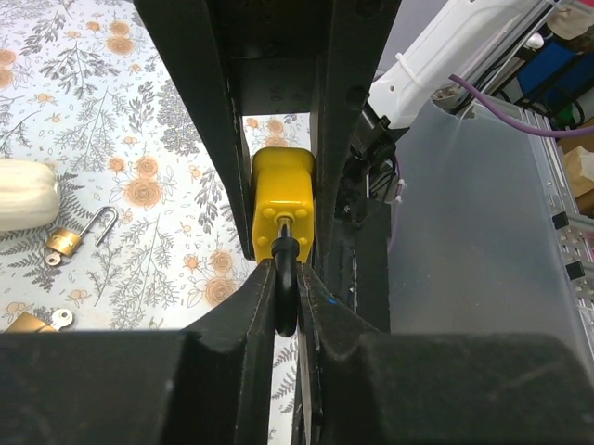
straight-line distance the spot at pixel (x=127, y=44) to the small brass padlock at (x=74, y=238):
35.7 cm
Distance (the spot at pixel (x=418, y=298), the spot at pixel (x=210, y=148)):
48.1 cm
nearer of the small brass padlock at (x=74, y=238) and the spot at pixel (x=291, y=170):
the spot at pixel (x=291, y=170)
